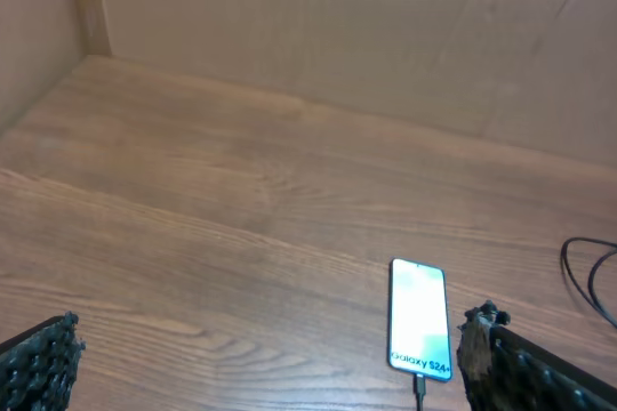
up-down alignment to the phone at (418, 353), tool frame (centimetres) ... down 29.3
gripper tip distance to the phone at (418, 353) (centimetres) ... 44.2
